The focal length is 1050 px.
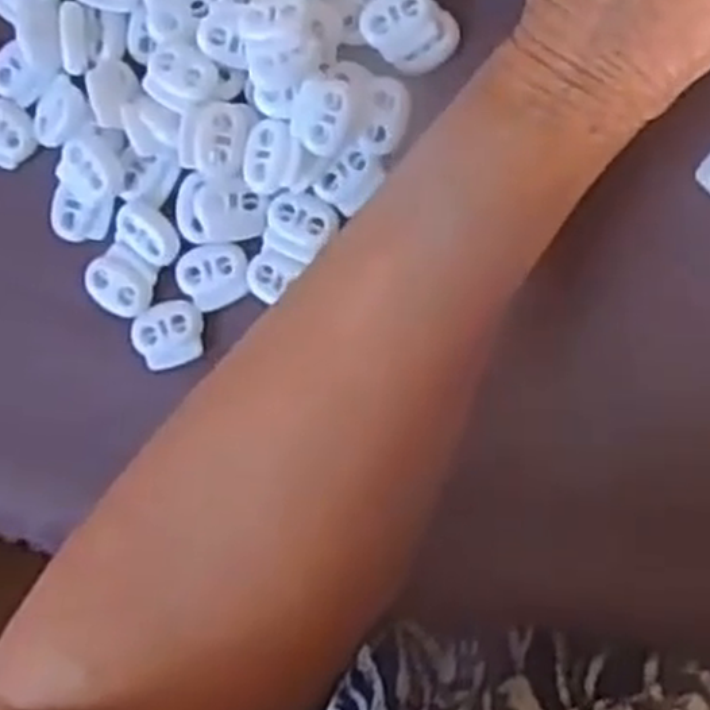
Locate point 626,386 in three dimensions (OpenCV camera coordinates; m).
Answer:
(0.077, 0.009, 0.295)

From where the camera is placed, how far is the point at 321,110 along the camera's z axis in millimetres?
297

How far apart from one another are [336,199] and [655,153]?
0.313 ft

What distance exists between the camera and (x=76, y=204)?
0.337 m

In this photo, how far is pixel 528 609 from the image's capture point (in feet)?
0.988

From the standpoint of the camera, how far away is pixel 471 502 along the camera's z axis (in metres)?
0.295

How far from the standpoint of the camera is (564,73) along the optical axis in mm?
235

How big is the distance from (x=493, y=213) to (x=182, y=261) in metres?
0.116

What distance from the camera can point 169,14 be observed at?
12.30 inches

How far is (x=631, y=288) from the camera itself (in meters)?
0.292

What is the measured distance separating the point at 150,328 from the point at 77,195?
0.155 feet

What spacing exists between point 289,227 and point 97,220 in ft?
0.205

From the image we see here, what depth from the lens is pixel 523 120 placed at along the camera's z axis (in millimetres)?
240

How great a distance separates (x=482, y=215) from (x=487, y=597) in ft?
0.362

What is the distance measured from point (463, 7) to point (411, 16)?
18mm

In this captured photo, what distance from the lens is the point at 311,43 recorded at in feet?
0.981

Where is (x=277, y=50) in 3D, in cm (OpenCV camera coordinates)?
(-2.3, -8.8, 29.7)

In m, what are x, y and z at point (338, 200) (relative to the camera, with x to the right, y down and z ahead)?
(-0.005, -0.047, 0.314)
